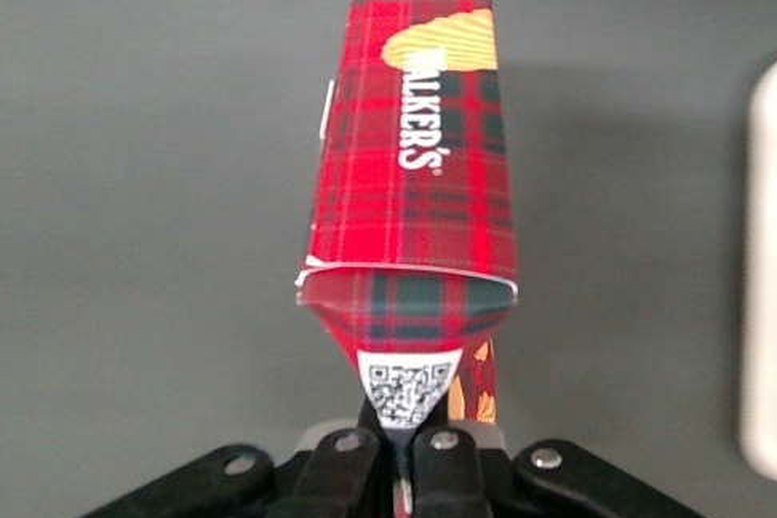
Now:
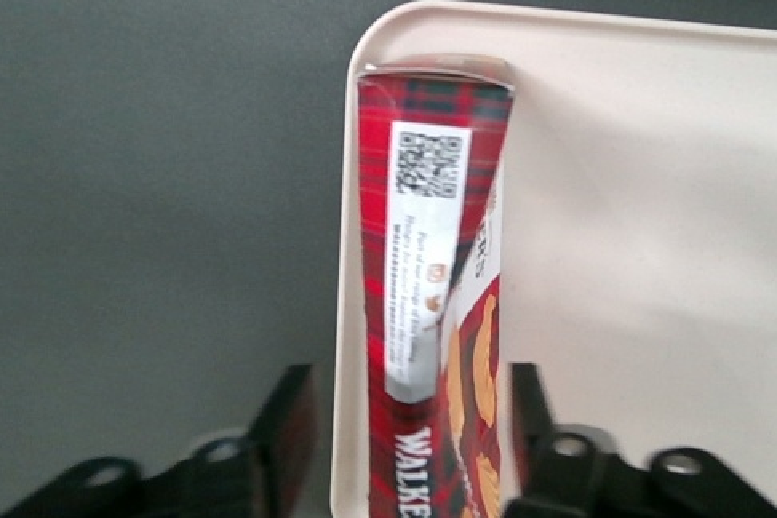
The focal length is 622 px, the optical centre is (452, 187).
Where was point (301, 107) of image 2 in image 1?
[714, 137]
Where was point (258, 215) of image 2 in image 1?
[681, 225]
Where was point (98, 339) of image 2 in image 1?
[551, 345]
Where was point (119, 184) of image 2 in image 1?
[569, 221]
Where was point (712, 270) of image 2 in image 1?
out of view
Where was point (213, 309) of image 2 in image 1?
[645, 305]
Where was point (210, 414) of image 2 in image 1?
[643, 389]
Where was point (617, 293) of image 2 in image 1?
out of view
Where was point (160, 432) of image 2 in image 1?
[602, 411]
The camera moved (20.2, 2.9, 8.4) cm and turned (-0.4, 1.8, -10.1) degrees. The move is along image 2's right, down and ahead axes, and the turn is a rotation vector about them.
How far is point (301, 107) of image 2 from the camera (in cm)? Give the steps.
In image 1: (714, 137)
Lens distortion: small
Without the rotation = (714, 137) rotated by (0.4, -1.8, 10.1) degrees = (696, 178)
Parallax in x = 696 - 301 = 395 px
Pixels from centre = 696 - 452 = 244 px
Depth = (focal length * move right - pixels from centre * move ahead) / parallax = (622 * 20.2 - 244 * 8.4) / 395 = (12564.4 - 2049.6) / 395 = 10514.8 / 395 = 26.6 cm
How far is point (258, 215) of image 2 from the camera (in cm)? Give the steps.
In image 1: (681, 225)
Lens distortion: small
Without the rotation = (681, 225) rotated by (0.4, -1.8, 10.1) degrees = (649, 258)
Parallax in x = 649 - 258 = 391 px
Pixels from centre = 649 - 452 = 197 px
Depth = (focal length * move right - pixels from centre * move ahead) / parallax = (622 * 20.2 - 197 * 8.4) / 391 = (12564.4 - 1654.8) / 391 = 10909.6 / 391 = 27.9 cm
